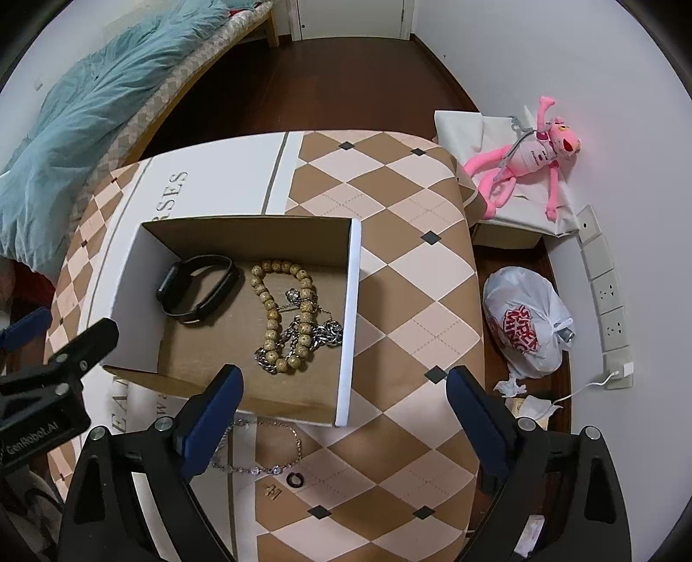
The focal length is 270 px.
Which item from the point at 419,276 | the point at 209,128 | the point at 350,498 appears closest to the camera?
the point at 350,498

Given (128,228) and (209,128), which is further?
(209,128)

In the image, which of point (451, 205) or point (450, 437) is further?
point (451, 205)

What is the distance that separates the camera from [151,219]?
0.25 metres

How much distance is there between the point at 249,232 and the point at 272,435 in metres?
0.15

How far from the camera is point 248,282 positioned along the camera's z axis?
218 millimetres

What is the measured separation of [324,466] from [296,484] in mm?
28

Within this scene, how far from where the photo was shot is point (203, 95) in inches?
42.33

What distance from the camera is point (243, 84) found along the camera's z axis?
1.09 meters

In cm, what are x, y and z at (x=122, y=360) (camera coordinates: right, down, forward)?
(-17.2, 5.1, 14.8)

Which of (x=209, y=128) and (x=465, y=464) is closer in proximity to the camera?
(x=465, y=464)

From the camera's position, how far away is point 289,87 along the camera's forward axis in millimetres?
1039

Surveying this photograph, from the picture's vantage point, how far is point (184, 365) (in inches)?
7.71

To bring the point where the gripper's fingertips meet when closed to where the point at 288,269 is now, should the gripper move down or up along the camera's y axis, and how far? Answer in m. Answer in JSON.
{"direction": "up", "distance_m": 0.057}

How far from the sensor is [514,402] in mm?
511

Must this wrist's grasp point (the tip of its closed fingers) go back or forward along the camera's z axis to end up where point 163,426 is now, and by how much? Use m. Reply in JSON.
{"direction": "back", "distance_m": 0.068}

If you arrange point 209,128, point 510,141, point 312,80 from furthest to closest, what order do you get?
point 312,80 → point 209,128 → point 510,141

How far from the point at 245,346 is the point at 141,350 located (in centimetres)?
9.5

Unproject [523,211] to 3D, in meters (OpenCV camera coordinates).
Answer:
(0.445, -0.209, 0.533)

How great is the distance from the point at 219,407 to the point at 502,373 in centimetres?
70.5

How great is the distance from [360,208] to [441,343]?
141mm

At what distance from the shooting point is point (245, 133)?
3.002ft

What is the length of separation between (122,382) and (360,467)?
0.24 m

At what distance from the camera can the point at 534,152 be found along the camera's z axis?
475 millimetres

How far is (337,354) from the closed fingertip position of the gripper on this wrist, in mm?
69

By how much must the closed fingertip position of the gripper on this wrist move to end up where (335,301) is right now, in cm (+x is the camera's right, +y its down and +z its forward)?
(-0.8, -3.1, 8.2)

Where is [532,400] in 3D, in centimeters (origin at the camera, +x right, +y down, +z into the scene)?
(43.4, 24.4, 46.8)
